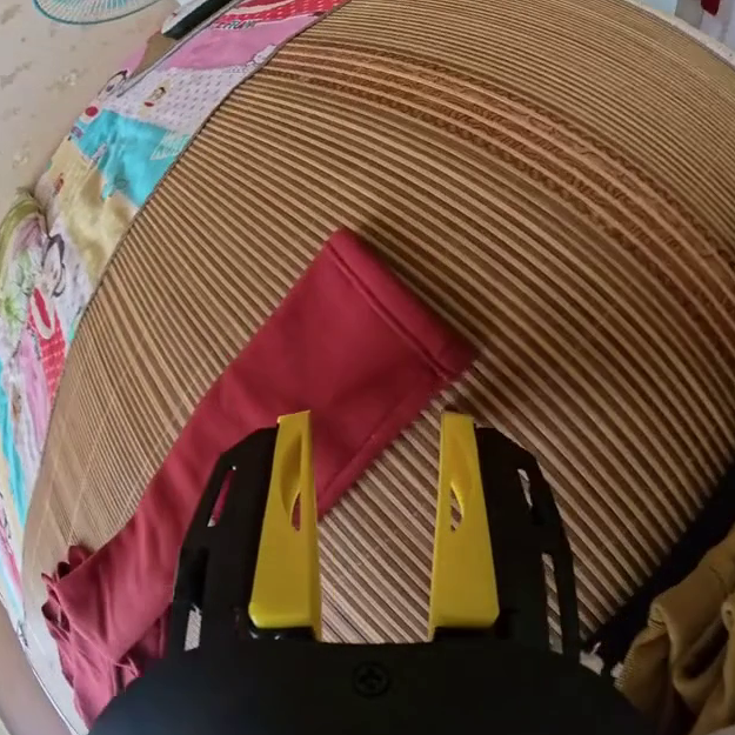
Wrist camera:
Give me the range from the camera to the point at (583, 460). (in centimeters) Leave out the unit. 17.4
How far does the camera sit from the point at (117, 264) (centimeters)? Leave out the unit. 37.0
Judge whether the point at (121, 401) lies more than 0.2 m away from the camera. yes
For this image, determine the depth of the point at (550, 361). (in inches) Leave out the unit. 7.5
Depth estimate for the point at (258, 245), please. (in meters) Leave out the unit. 0.285
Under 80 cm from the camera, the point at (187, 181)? yes
